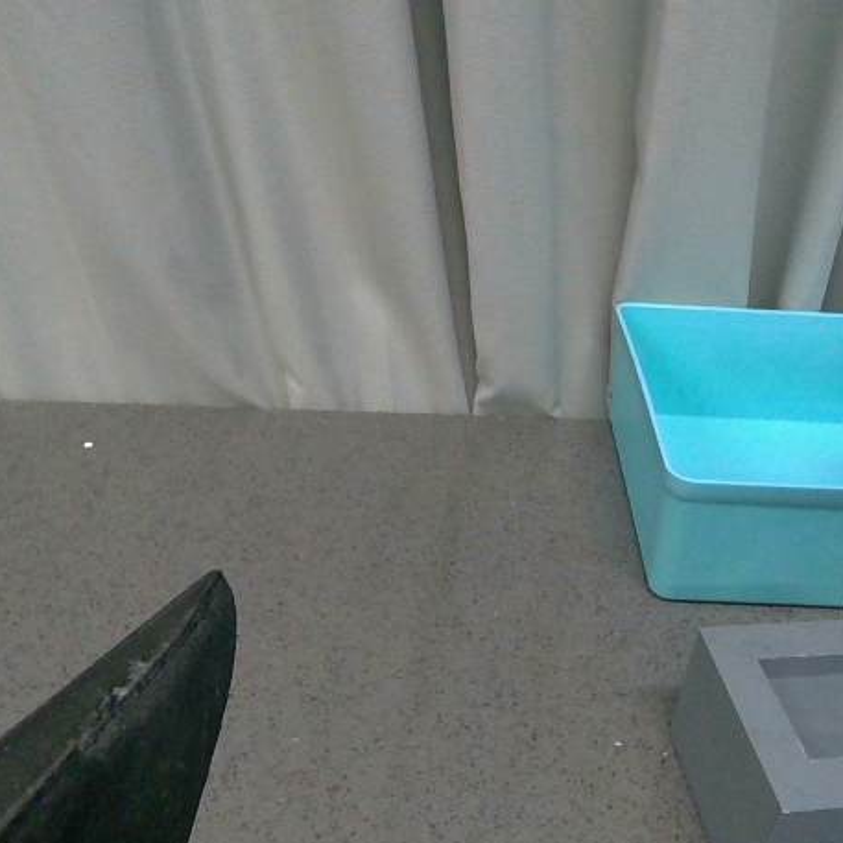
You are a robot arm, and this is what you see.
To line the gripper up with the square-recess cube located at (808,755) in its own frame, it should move 13.7 cm right and 19.9 cm down.
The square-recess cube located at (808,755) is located 27.2 cm from the end effector's fingertips.
